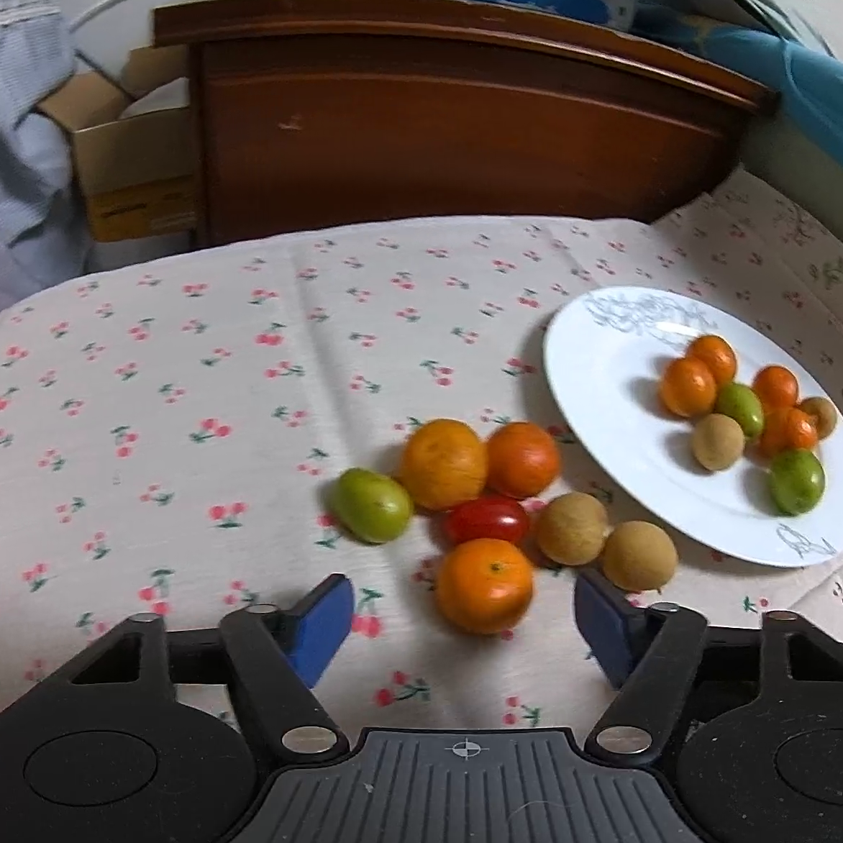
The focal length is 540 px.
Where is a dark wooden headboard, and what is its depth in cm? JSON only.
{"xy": [341, 107], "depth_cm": 31.0}
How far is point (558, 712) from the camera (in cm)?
16.6
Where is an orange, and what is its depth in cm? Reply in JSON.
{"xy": [485, 585], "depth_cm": 16.9}
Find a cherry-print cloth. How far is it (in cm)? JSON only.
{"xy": [141, 439], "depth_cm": 20.7}
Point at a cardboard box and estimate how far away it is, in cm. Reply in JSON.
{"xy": [133, 166], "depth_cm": 38.3}
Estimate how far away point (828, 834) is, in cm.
3.7
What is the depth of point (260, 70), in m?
0.270
